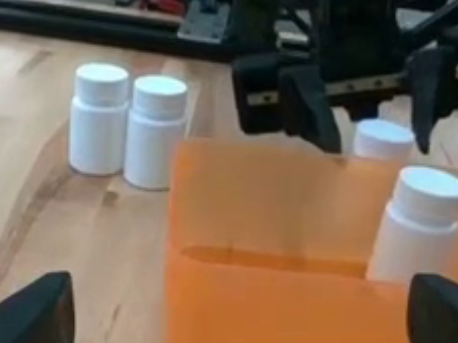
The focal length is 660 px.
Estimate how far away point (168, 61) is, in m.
0.682
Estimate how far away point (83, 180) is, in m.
0.439
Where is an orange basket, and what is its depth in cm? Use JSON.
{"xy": [281, 319], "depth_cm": 28.2}
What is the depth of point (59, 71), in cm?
61.1
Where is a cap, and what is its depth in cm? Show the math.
Pixel: (101, 77)
Endpoints: (75, 84), (128, 84)
Apparent span = 128 − 75 = 53 px
Actual span ≈ 3.4 cm
Depth = focal length × actual span / apparent span = 660 × 3.4 / 53 = 42.3 cm
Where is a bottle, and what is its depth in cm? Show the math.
Pixel: (95, 128)
Endpoints: (93, 175), (103, 64)
Apparent span = √((103 − 93)² + (175 − 64)²) = 111 px
Actual span ≈ 7.5 cm
Depth = focal length × actual span / apparent span = 660 × 7.5 / 111 = 44.6 cm
